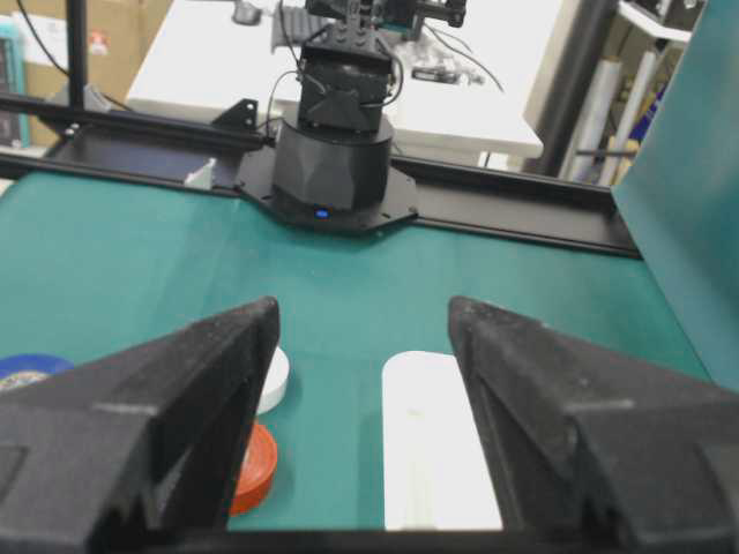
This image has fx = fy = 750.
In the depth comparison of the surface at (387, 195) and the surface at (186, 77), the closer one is the surface at (387, 195).
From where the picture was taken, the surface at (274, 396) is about 21.5 inches away.
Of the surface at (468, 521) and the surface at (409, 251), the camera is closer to the surface at (468, 521).
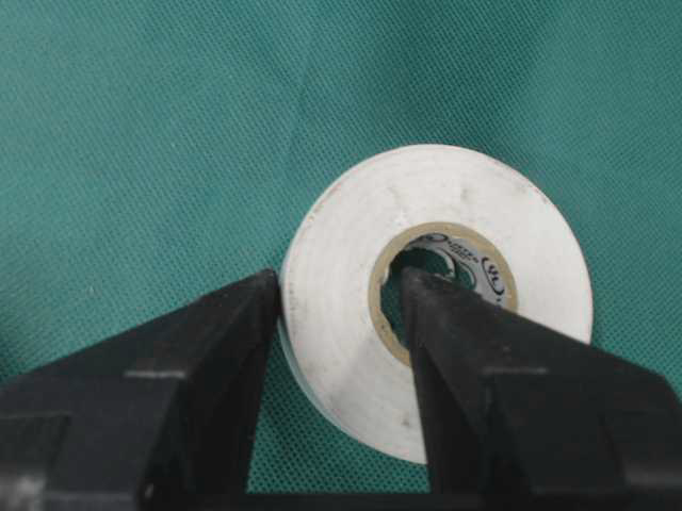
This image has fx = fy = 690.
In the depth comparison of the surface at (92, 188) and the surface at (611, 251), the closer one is the surface at (92, 188).
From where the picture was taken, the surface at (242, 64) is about 6.9 inches away.
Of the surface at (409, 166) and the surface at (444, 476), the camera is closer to the surface at (444, 476).
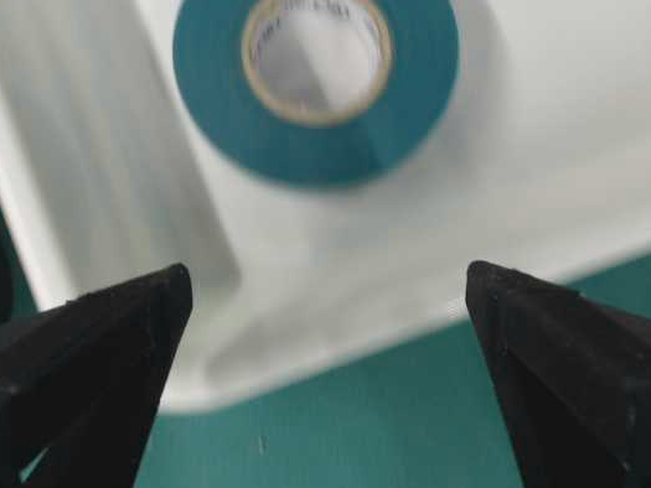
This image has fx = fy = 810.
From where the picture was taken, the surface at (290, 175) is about 7.9 inches away.
